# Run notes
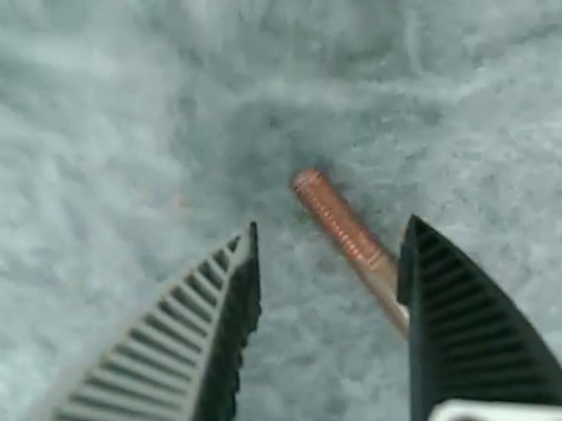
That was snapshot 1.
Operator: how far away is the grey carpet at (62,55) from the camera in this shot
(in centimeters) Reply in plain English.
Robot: Close to 15 cm.
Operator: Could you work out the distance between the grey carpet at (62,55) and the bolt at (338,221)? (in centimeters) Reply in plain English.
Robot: roughly 8 cm
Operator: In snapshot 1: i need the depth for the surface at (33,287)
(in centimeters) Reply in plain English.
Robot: Estimated at 16 cm.
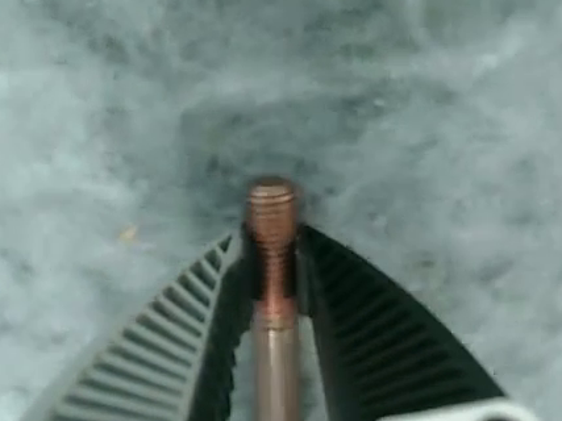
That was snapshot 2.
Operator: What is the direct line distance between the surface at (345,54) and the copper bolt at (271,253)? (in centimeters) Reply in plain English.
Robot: About 4 cm.
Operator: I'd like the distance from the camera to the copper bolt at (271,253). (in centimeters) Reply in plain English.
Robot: Somewhere near 12 cm.
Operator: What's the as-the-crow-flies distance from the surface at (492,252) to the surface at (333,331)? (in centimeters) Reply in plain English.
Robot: ~5 cm
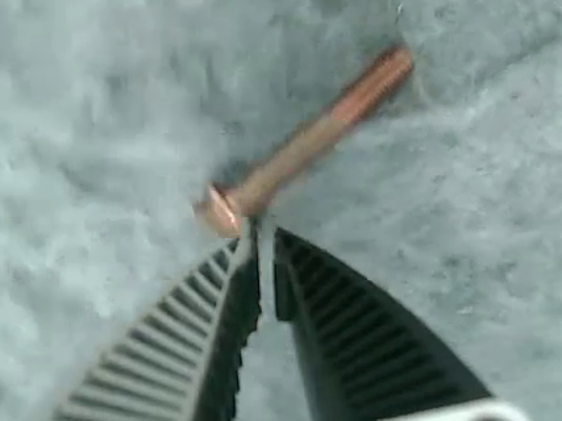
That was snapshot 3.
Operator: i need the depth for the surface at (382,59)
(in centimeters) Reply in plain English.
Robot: Roughly 17 cm from the viewpoint.
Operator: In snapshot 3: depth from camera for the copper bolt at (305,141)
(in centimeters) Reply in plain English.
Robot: Approximately 17 cm.
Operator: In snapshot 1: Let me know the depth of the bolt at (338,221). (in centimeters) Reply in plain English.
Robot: 15 cm.
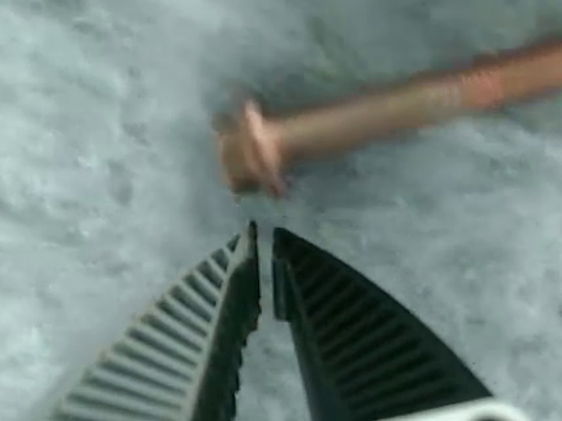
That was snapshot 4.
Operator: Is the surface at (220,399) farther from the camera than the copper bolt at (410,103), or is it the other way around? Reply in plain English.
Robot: The farther one is the copper bolt at (410,103).
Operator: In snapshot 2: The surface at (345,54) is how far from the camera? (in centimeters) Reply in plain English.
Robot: The camera is 12 cm from the surface at (345,54).
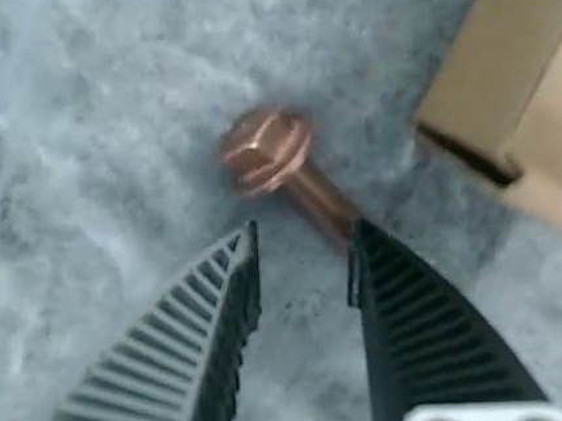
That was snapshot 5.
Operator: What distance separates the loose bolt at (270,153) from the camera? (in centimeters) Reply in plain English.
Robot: It's about 12 cm away.
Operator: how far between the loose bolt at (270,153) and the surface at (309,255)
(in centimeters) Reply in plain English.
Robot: Best guess: 3 cm.
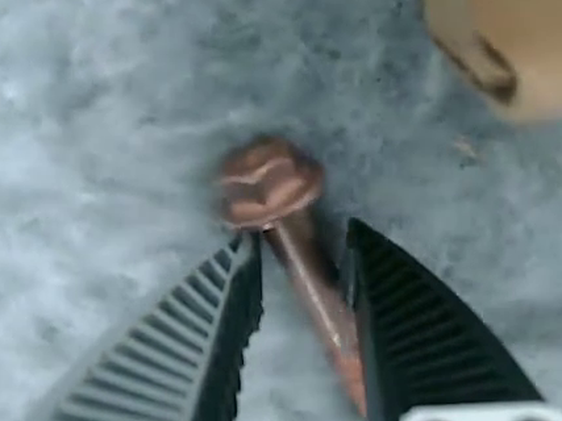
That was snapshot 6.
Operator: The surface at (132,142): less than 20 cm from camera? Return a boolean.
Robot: true
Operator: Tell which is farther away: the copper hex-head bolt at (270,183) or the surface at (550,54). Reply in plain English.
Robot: The copper hex-head bolt at (270,183), by depth.
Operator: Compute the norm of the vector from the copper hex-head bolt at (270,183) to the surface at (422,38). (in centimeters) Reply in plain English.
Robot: Estimated: 4 cm.
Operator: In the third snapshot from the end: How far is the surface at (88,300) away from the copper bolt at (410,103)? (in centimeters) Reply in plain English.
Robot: It comes to 9 cm.
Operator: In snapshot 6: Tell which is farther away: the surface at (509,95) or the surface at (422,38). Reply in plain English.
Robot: I'd go with the surface at (422,38).
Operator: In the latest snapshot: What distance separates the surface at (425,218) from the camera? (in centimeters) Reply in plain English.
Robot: The surface at (425,218) sits about 13 cm away.
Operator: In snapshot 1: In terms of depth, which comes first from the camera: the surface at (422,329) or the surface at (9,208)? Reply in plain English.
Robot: The surface at (422,329), I think.
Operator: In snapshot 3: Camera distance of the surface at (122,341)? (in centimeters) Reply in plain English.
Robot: Depth: 10 cm.
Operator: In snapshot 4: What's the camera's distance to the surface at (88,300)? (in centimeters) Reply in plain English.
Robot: The depth is 14 cm.
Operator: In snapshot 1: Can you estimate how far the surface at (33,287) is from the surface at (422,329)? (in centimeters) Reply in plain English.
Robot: About 10 cm, straight-line.
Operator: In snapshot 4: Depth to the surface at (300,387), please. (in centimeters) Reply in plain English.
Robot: Approximately 15 cm.
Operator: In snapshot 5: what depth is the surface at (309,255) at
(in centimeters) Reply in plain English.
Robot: 14 cm from the camera.
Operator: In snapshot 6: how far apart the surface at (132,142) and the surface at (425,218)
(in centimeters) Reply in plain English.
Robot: The distance is about 6 cm.
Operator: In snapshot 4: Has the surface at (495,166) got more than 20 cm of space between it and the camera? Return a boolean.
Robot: false
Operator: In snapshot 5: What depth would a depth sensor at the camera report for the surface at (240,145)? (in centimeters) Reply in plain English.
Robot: Roughly 12 cm from the viewpoint.
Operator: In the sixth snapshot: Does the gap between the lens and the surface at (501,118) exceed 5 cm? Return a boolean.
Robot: true
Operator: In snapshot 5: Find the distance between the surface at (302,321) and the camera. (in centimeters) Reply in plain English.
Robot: It's about 14 cm away.
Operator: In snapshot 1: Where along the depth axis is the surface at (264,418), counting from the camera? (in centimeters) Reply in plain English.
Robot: Close to 16 cm.
